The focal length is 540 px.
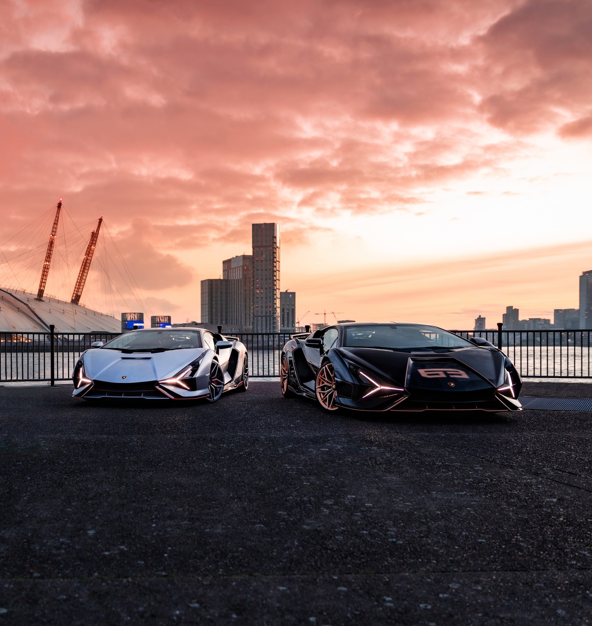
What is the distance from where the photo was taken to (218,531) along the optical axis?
289cm

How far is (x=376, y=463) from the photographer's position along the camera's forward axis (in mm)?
4469

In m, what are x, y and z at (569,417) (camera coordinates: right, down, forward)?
(3.48, 1.34, 6.89)

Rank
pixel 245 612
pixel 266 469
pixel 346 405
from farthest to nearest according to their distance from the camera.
1. pixel 346 405
2. pixel 266 469
3. pixel 245 612

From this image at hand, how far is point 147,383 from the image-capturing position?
7.94 m

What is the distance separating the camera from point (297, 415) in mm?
7251

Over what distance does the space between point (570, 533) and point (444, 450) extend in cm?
213

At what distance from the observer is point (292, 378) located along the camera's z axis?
9.02m

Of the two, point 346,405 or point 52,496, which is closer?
point 52,496

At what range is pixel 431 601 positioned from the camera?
2144 mm

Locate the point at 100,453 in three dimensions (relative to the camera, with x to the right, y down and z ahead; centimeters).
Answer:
(-174, 125, 481)

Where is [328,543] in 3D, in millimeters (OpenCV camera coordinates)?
(167, 1172, 2736)

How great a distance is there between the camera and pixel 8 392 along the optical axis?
416 inches

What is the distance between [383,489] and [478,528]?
86 centimetres

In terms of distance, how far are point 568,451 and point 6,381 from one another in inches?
492

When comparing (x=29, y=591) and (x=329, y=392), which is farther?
(x=329, y=392)

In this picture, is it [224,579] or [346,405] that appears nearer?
[224,579]

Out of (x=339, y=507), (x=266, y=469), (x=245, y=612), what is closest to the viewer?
(x=245, y=612)

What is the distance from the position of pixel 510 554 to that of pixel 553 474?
1766 mm

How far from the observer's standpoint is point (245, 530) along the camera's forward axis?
291 cm

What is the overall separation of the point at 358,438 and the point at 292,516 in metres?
2.52

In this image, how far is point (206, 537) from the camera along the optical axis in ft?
9.24

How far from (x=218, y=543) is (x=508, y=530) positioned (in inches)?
61.2
